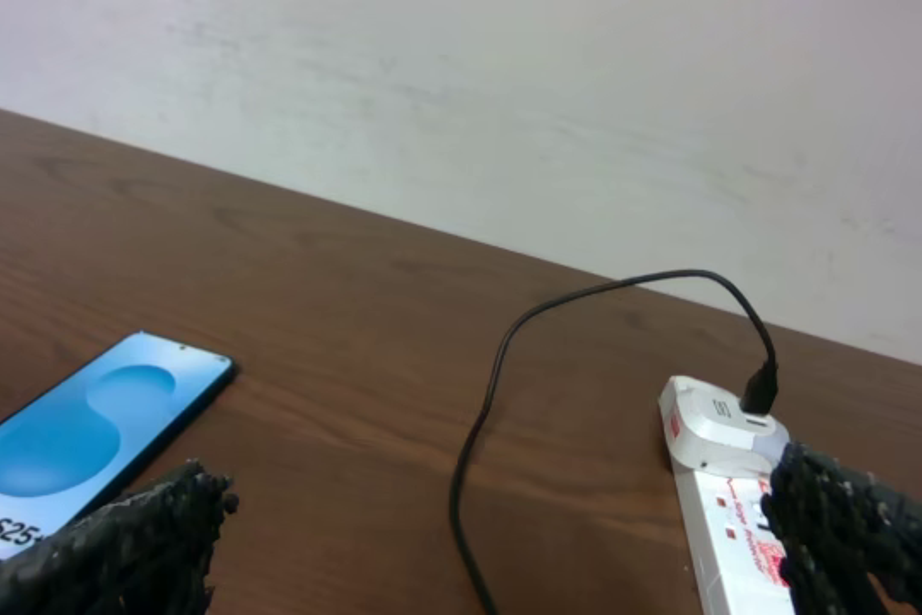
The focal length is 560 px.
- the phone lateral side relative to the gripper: left
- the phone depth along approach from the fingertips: 14.2 centimetres
